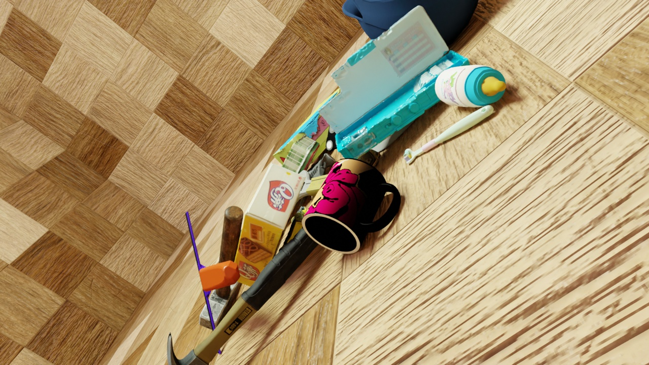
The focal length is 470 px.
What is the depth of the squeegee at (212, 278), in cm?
73.7
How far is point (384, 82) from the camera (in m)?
0.65
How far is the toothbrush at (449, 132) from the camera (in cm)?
58.8
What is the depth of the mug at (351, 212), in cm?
60.5
